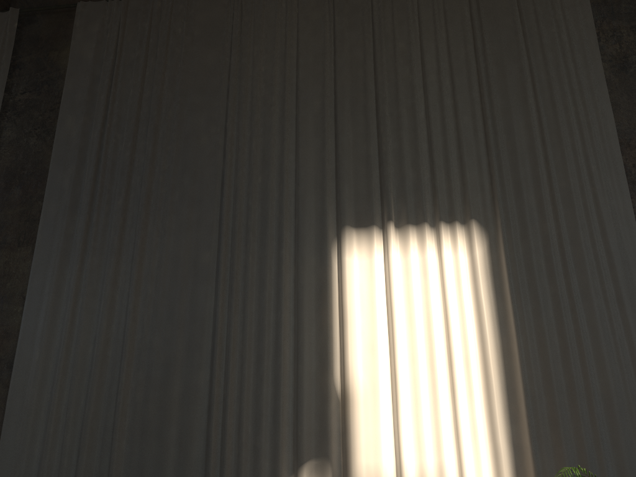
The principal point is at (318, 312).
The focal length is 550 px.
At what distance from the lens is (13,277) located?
7.44 m

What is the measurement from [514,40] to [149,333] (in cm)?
636

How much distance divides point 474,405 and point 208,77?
588 centimetres

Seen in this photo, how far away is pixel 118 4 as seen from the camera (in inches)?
338

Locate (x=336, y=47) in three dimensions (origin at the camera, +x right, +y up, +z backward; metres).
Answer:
(0.27, 3.81, -7.85)

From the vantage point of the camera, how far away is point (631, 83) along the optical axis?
738cm

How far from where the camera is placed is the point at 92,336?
6906 mm

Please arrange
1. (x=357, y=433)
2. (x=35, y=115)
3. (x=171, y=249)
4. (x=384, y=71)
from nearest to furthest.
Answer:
(x=357, y=433)
(x=171, y=249)
(x=384, y=71)
(x=35, y=115)

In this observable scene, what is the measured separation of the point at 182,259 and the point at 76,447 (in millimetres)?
2600

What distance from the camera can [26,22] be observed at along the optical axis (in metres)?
8.91

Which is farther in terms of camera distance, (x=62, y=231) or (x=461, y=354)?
(x=62, y=231)

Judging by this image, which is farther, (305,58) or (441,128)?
(305,58)

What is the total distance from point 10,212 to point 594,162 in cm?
794

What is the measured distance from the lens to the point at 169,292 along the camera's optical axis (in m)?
6.95

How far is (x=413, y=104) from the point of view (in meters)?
7.41

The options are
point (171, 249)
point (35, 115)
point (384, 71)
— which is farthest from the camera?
point (35, 115)

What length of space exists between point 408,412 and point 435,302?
137 cm

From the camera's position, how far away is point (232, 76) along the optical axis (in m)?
7.85

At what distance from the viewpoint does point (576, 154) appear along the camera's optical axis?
6.95 metres

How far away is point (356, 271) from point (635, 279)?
10.7 ft

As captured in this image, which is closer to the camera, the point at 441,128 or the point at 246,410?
the point at 246,410

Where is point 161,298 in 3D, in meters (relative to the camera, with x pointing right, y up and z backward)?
(-1.99, 0.18, -6.92)

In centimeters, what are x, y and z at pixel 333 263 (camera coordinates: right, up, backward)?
(19, 61, -687)
